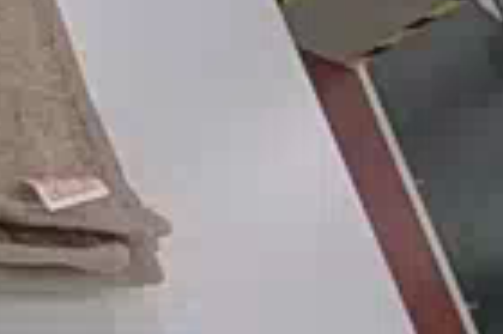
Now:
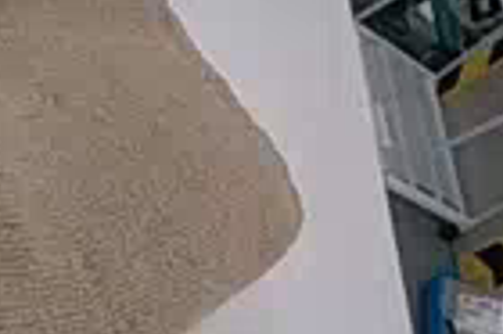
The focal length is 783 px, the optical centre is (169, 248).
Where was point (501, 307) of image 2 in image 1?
hidden
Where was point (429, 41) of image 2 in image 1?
out of view
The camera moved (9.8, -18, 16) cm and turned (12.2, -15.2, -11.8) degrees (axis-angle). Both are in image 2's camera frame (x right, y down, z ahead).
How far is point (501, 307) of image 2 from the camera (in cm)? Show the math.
Same point in image 1: hidden, so can't triangulate
Depth by eye ≈ 193.3 cm
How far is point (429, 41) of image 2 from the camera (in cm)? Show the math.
Same point in image 1: out of view, so can't triangulate
Depth by eye ≈ 254.3 cm
